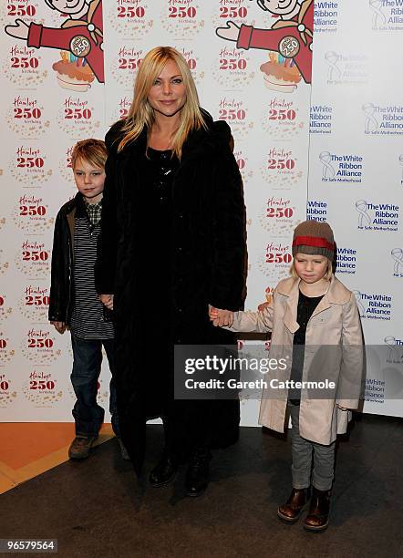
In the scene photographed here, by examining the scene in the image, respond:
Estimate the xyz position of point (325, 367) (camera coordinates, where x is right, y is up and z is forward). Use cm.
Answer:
(53, -38, 276)

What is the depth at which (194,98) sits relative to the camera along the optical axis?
288 centimetres

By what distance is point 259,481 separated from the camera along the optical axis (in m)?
3.22

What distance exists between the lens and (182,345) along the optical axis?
2.96 m

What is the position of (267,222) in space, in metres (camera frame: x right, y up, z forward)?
(0.37, 0.32, 3.62)

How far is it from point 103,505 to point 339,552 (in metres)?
1.07

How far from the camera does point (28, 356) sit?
3.82 meters

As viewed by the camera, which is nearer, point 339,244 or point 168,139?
point 168,139

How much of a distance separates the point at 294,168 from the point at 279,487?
167cm

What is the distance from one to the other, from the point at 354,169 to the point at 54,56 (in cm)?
174

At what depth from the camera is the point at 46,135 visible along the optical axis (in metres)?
3.58

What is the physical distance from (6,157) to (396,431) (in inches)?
107

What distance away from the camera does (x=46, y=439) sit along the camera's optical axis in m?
3.70

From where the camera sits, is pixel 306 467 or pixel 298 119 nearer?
pixel 306 467

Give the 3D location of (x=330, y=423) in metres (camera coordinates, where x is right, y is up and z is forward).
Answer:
(0.54, -0.61, 2.73)

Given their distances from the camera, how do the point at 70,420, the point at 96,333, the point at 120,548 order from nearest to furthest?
the point at 120,548, the point at 96,333, the point at 70,420

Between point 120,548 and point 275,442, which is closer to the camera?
point 120,548

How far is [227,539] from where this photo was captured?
2.75 meters

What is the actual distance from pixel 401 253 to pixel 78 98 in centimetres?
198

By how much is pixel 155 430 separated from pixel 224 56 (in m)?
2.14

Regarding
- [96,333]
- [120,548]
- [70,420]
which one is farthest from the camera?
[70,420]

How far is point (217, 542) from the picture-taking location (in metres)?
2.73

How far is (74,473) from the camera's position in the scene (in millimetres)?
3287
